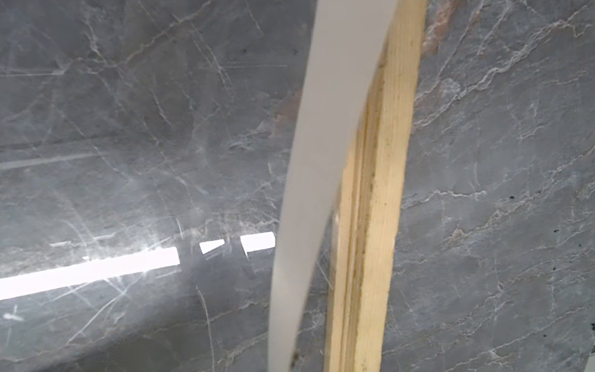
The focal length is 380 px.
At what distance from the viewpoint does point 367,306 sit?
16.6cm

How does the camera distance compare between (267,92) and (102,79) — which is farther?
(267,92)

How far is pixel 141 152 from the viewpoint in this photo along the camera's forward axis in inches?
5.21

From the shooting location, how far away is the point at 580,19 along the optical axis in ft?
0.588

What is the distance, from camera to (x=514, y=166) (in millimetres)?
196

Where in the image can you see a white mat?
[348, 33]

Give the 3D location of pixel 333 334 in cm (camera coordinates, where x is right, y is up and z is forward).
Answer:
(1.6, -6.5, 18.4)

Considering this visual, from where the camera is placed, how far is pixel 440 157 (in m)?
0.179

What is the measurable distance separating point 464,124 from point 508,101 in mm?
24

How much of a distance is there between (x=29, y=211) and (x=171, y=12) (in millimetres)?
79

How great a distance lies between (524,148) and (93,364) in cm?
21.4

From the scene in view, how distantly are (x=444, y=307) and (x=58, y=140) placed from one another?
19.7 centimetres

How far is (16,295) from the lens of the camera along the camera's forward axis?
0.133 metres

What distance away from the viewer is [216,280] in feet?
0.525

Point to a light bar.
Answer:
[16,288]

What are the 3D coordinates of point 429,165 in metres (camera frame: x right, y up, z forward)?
(0.059, 0.009, 0.178)

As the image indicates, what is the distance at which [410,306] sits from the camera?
0.675ft

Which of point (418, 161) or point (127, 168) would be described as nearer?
point (127, 168)

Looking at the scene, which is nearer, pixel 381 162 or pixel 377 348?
pixel 381 162
